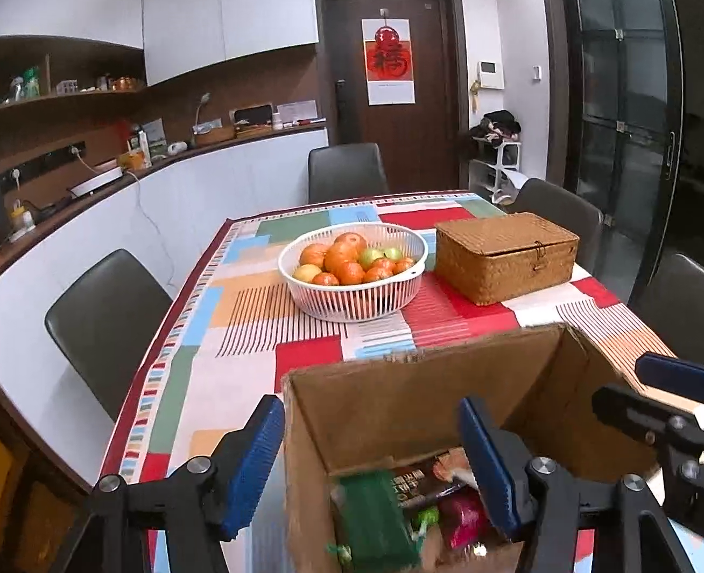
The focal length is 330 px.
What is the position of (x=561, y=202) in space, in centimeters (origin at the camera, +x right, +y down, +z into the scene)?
(54.4, -23.5, 72.9)

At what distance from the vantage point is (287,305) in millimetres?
578

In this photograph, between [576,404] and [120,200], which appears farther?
[120,200]

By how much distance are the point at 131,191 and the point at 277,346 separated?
1.227 metres

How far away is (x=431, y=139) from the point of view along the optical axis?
2.242 m

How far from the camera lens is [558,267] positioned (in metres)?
0.528

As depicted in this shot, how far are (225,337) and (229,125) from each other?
1823mm

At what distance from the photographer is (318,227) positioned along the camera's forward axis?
35.80 inches

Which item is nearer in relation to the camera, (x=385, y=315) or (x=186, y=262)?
(x=385, y=315)

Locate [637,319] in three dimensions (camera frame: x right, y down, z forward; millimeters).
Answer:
(508, 45, 426)

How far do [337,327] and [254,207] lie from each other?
156.7cm

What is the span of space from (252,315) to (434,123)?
7.193ft

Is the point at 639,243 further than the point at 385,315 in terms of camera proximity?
Yes

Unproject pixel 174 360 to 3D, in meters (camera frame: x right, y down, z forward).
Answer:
(-0.286, 0.112, 0.465)

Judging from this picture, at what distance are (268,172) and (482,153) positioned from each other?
4.603ft

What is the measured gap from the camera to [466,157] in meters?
2.150

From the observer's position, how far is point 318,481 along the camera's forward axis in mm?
229

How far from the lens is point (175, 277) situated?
1525 millimetres

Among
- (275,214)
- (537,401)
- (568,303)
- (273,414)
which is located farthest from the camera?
(275,214)

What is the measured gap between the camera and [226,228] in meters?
1.031

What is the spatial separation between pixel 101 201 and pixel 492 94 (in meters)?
2.372

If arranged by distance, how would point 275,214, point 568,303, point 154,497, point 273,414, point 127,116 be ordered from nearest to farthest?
point 154,497
point 273,414
point 568,303
point 275,214
point 127,116

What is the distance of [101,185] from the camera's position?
1001mm
